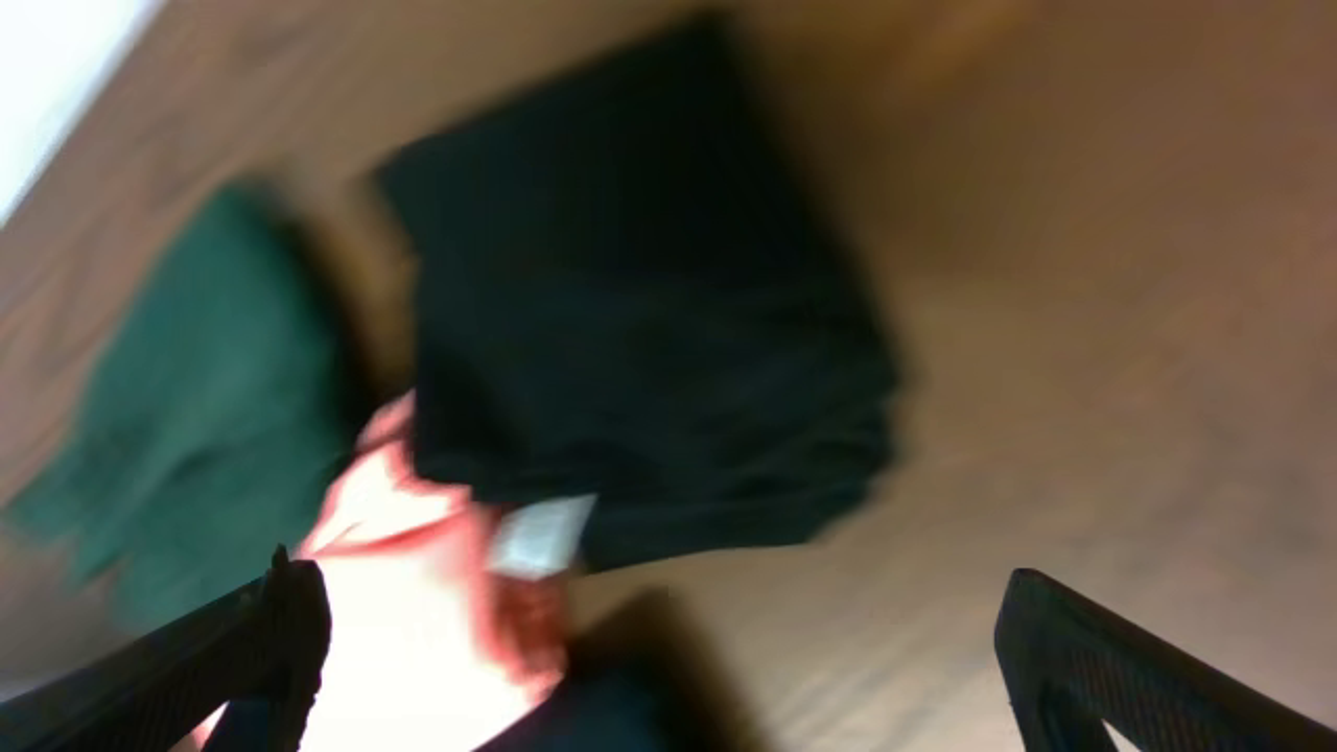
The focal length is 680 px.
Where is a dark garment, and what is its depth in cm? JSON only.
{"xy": [657, 372], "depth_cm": 21.8}
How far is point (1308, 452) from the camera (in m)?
0.182
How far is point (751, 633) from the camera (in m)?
0.236
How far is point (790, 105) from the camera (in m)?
0.239
